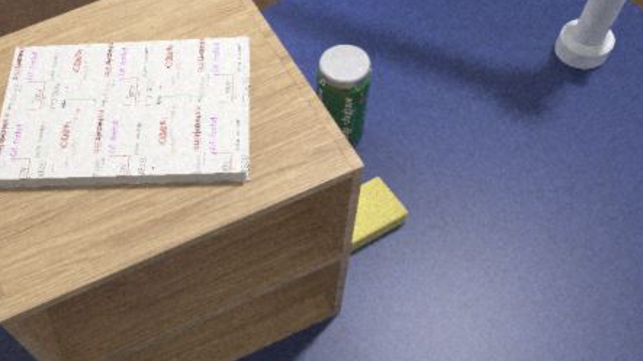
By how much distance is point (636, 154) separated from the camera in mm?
1058

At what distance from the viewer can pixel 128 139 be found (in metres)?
0.607

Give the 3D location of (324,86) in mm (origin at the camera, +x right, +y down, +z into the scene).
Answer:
(3, -126, 939)

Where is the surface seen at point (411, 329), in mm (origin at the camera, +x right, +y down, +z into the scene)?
(117, 195, 892)

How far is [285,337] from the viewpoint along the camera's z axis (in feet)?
2.873

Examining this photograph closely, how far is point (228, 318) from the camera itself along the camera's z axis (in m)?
0.877

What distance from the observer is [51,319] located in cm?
69.3

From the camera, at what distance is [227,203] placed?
0.589 meters

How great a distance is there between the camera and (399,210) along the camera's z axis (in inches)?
37.56

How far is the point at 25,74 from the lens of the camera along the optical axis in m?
0.648

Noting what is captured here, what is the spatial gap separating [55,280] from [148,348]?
33.6 centimetres

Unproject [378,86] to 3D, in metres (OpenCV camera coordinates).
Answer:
(0.088, -0.149, 1.119)

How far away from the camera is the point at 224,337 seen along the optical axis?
86.3 cm
